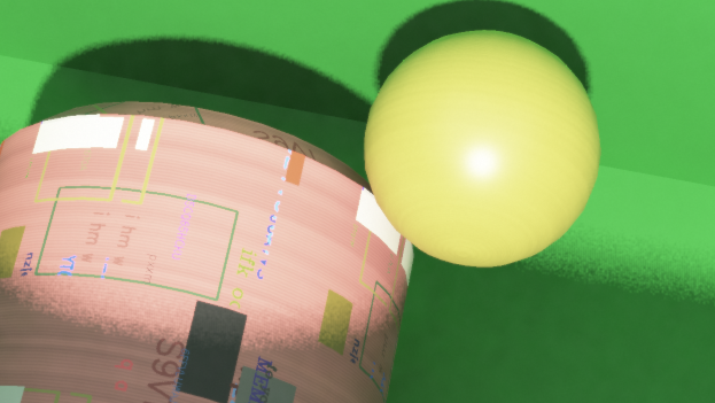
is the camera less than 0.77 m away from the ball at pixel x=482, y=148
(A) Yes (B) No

A

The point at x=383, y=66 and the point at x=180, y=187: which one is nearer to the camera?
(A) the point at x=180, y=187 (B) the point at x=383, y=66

A

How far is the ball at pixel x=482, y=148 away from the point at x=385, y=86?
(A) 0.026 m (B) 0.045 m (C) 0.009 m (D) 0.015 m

A

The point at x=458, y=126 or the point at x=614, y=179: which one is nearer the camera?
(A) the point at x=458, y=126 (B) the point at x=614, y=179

A

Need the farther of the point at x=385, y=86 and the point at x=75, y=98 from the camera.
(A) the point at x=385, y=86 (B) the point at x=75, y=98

B

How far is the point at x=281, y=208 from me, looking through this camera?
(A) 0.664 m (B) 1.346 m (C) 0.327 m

C

